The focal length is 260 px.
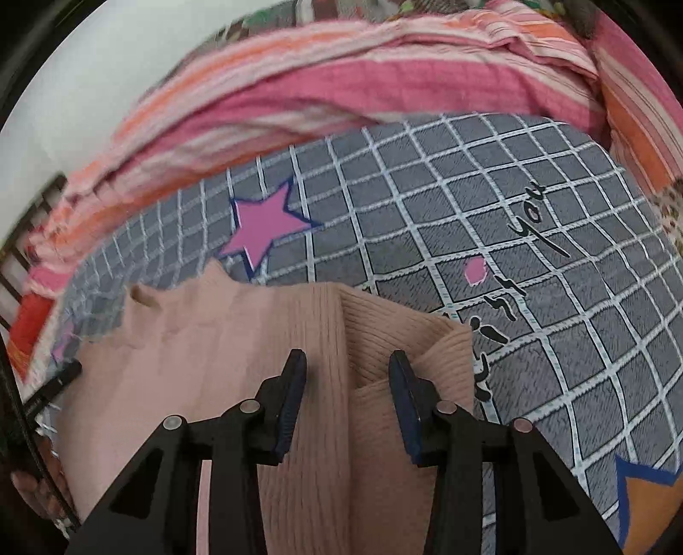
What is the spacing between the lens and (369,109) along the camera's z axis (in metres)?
0.25

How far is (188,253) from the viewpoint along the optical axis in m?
0.27

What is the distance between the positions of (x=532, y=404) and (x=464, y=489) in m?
0.08

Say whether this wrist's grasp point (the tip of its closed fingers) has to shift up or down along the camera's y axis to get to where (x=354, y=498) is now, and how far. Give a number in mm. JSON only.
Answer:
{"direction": "down", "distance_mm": 46}

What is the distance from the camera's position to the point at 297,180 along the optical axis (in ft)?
0.85

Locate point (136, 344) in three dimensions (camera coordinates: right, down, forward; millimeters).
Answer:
(-189, 48, 178)

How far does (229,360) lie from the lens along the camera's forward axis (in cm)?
13.7

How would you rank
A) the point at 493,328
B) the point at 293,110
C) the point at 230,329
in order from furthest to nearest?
the point at 293,110 → the point at 230,329 → the point at 493,328

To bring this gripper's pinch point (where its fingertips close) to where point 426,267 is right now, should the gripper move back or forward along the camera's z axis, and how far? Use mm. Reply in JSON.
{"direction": "forward", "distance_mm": 40}

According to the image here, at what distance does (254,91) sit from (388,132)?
17.5cm

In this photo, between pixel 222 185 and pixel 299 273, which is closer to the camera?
pixel 299 273

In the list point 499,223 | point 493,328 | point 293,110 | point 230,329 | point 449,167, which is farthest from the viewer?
point 293,110

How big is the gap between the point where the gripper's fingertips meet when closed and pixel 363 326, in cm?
2.0

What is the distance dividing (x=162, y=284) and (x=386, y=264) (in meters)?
0.26

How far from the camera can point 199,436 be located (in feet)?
0.21

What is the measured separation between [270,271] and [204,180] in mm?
192

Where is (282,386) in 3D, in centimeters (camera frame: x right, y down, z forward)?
(-2.3, 3.5, 8.9)

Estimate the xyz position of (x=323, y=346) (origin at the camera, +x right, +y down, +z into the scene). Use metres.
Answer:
(-0.011, 0.026, 0.125)

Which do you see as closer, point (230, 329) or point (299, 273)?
point (230, 329)

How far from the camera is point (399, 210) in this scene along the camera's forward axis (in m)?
0.21

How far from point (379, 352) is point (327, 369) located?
0.084 ft

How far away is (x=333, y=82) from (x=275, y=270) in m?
0.23

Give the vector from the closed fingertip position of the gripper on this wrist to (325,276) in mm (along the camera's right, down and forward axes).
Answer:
(-17, -47, 60)

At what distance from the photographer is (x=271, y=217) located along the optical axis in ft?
0.83

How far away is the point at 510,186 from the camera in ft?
0.61

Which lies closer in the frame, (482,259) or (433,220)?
(482,259)

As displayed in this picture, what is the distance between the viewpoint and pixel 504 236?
0.558 ft
